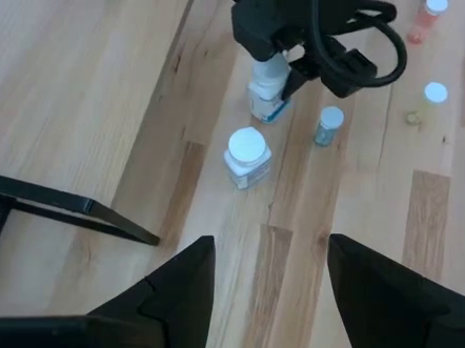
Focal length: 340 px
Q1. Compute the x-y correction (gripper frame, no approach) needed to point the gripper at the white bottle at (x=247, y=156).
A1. Left 0.3 centimetres / down 3.2 centimetres.

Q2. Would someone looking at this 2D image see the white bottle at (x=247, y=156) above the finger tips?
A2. Yes.

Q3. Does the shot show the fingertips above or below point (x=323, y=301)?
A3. Above.

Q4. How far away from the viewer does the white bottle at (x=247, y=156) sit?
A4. 35.9 centimetres.

